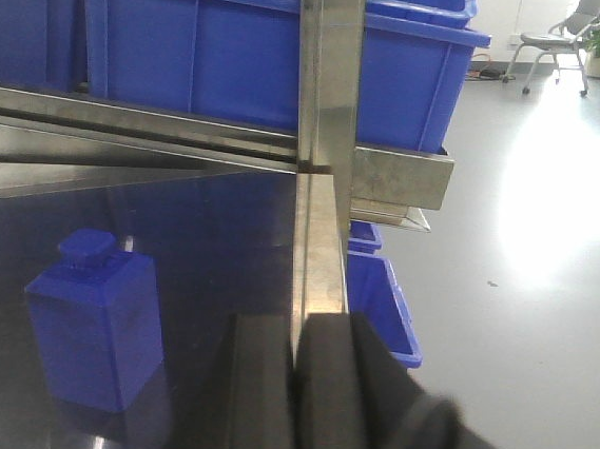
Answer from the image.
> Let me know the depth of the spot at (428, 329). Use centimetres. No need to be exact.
152 centimetres
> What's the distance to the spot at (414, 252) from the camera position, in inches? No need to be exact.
75 inches
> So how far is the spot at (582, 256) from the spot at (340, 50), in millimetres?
1732 millimetres
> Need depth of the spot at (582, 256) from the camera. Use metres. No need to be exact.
1.91 metres
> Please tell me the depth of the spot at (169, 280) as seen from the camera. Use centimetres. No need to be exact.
37 centimetres
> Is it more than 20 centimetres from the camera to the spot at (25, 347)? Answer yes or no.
yes
